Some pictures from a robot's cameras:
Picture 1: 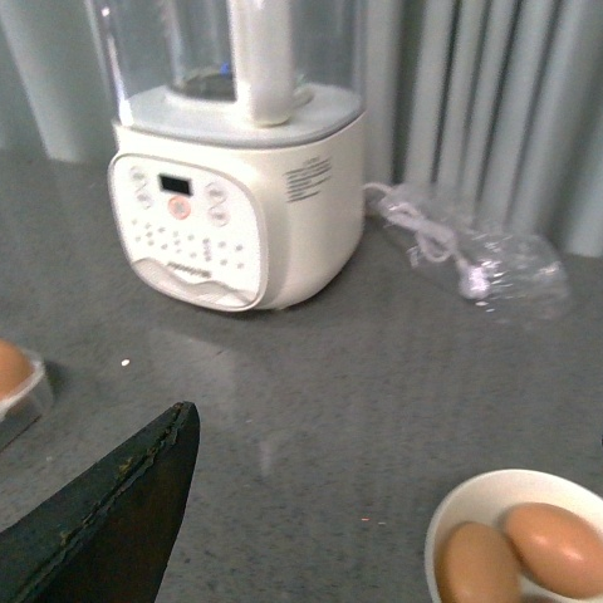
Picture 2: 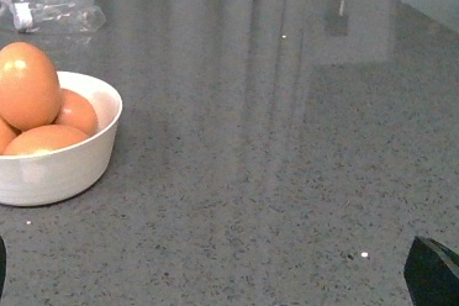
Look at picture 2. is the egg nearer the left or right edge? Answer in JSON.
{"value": "left"}

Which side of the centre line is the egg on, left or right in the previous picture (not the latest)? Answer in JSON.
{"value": "right"}

